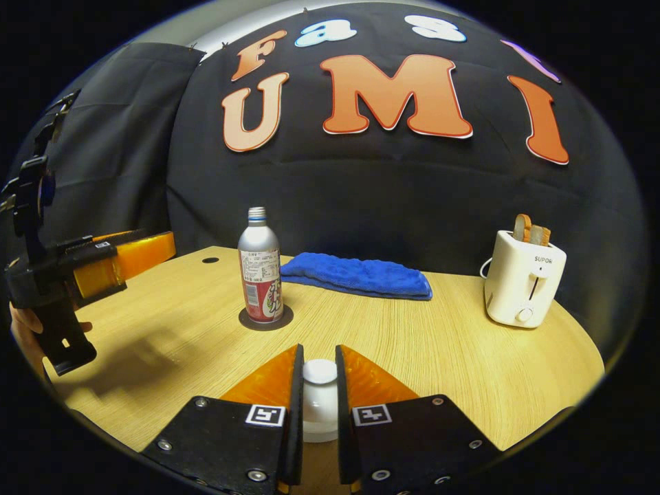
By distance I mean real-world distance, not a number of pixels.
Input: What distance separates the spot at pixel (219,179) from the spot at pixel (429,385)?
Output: They're about 84.6 centimeters apart.
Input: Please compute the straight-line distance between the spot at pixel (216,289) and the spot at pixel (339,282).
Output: About 27.9 centimeters, straight-line.
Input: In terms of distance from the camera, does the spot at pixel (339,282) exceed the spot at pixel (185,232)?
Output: nope
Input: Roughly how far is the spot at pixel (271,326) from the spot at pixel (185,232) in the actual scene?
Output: Straight line: 81.1 centimeters.
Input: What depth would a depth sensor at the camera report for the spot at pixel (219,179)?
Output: 68.2 centimeters or so.
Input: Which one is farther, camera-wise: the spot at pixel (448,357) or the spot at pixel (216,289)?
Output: It's the spot at pixel (216,289).
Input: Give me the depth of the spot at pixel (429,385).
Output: Roughly 19.2 centimeters.
